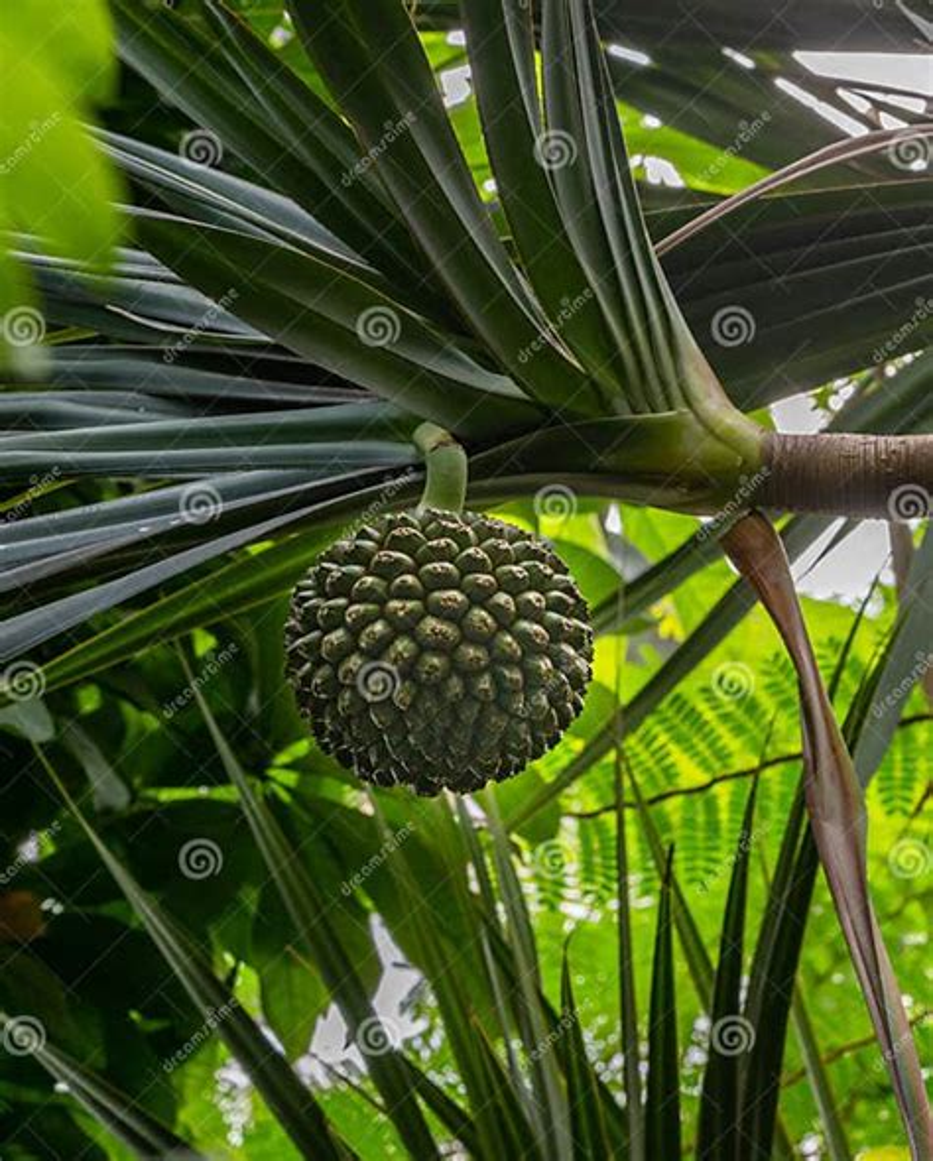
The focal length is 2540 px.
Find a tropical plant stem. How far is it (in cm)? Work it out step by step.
Position in the image: (441, 467)
Edges: (432, 424), (451, 510)
Span in pixels = sqrt((451 - 432)^2 + (510 - 424)^2) = 88 px
Real span ≈ 5.1 cm
Distance = focal length * real span / span in pixels = 2540 * 5.1 / 88 = 147.2 cm
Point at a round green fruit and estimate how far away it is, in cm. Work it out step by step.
Position in the image: (439, 650)
Edges: (290, 654), (589, 646)
Span in pixels = sqrt((589 - 290)^2 + (654 - 646)^2) = 299 px
Real span ≈ 17.7 cm
Distance = focal length * real span / span in pixels = 2540 * 17.7 / 299 = 150.4 cm
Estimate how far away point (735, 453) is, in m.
1.383
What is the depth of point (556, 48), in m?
1.463
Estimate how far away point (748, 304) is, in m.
1.566
